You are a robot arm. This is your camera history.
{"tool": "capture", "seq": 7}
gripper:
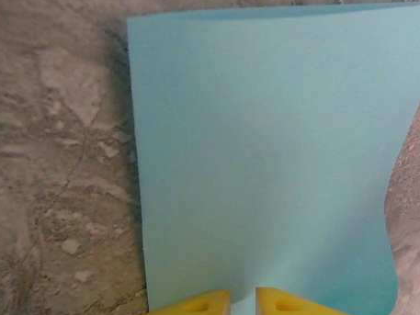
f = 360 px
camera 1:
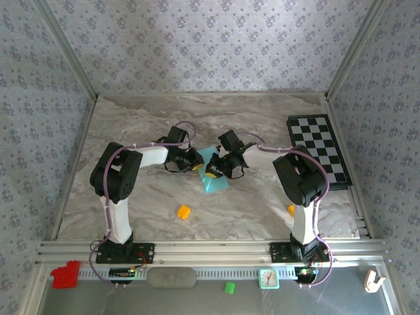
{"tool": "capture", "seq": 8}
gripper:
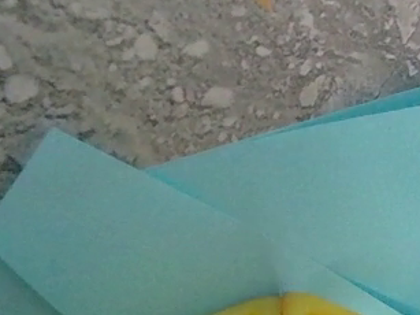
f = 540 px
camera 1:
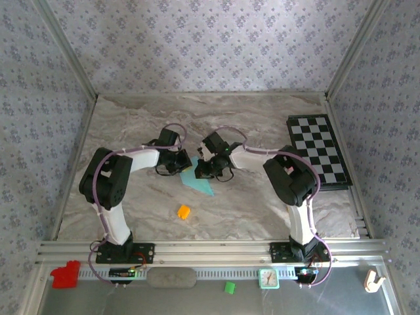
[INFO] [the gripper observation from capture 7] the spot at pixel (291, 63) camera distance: 7.5 cm
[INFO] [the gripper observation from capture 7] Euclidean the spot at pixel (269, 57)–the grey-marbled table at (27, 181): 4.7 cm
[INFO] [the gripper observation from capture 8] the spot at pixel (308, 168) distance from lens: 8.3 cm
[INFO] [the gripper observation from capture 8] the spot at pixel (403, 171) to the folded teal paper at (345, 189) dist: 1.3 cm
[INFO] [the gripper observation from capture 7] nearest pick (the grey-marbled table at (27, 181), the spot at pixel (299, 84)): the grey-marbled table at (27, 181)
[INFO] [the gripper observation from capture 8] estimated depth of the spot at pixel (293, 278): 9.0 cm
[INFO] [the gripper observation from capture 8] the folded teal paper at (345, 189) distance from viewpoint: 8.8 cm
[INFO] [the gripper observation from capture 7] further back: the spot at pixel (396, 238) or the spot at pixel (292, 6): the spot at pixel (396, 238)
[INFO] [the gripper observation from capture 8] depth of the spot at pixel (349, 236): 9.3 cm
